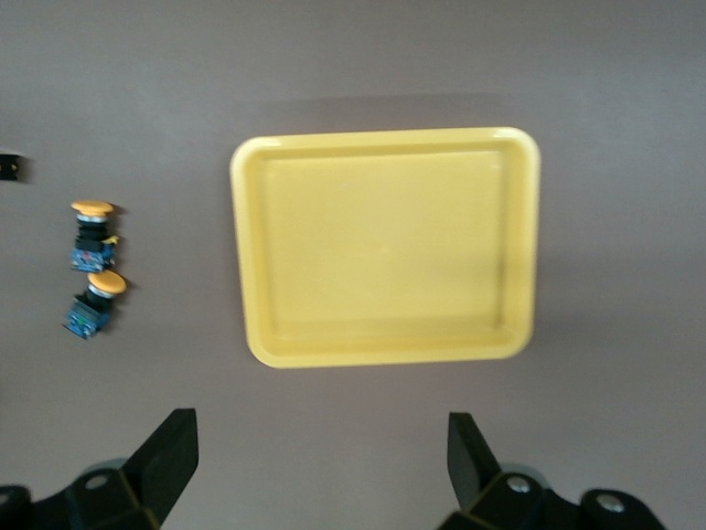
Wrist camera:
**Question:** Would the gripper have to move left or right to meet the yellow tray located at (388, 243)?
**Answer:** right

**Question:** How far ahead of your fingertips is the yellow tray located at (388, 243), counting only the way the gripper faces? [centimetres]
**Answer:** about 34.9 cm

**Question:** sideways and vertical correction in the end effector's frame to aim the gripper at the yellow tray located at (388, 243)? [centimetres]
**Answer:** 5.3 cm to the right and 4.7 cm up

